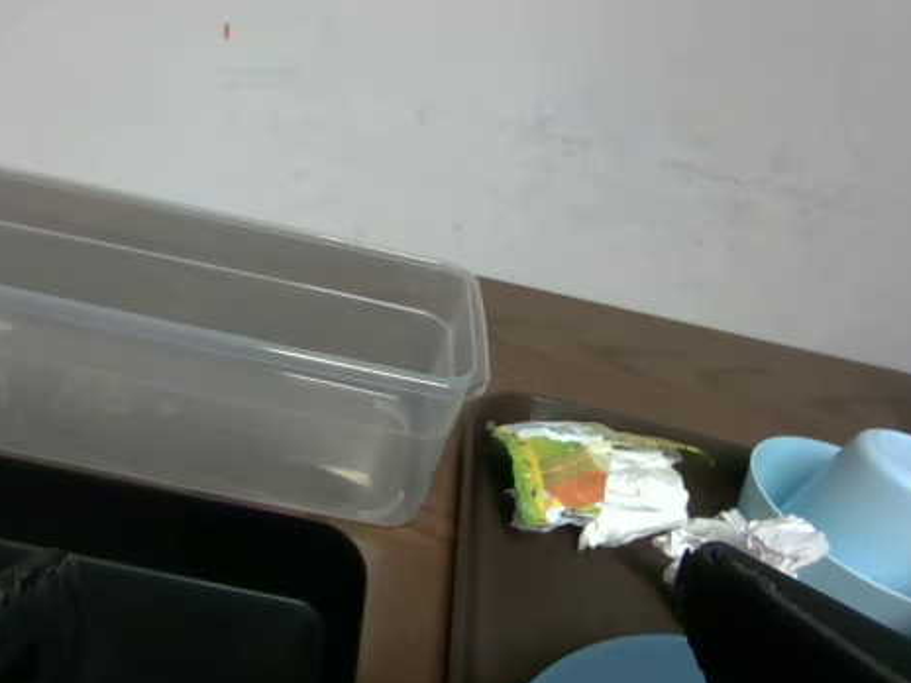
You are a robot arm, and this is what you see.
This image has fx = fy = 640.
> Where is the bowl near (790, 458) left-right relative to the gripper fingers, and how far?
1. 23.9 cm to the right
2. 23.9 cm to the left
1.
> how far ahead of the gripper tips is the bowl near (790, 458) along its axis
1. 12.2 cm
2. 6.4 cm
3. 23.3 cm
4. 44.7 cm
3.
